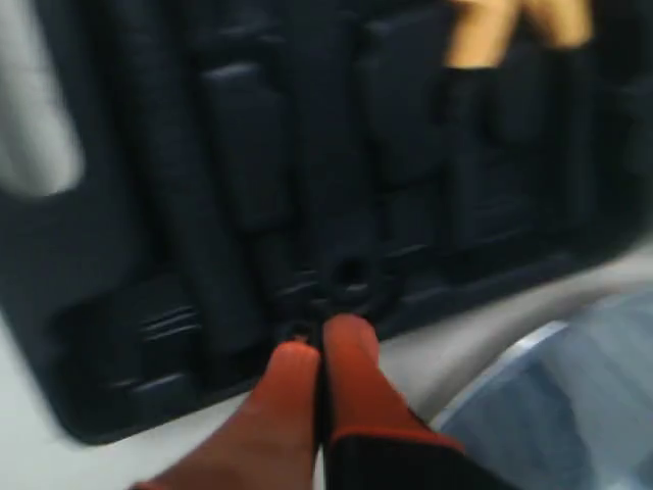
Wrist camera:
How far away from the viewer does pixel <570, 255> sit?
20.3cm or so.
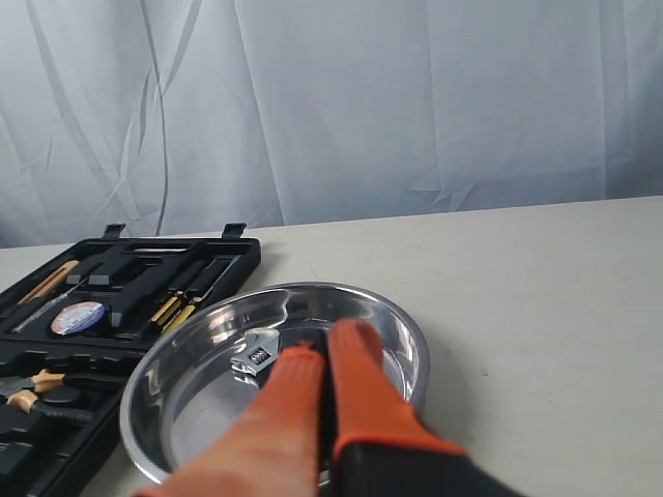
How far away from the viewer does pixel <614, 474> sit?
31.7cm or so.
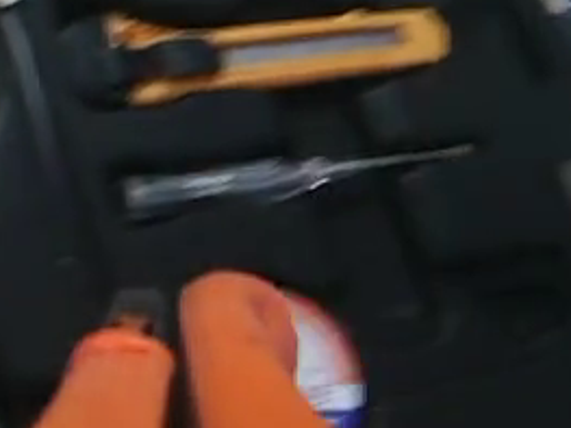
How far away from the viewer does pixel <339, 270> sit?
35.3cm or so.
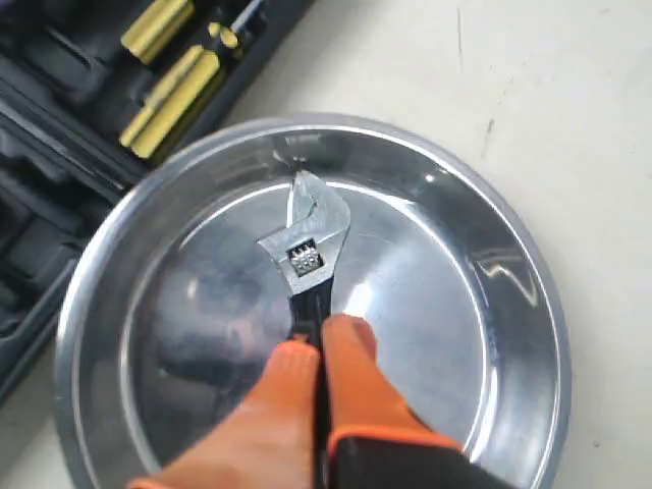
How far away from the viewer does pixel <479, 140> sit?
28.4cm or so.
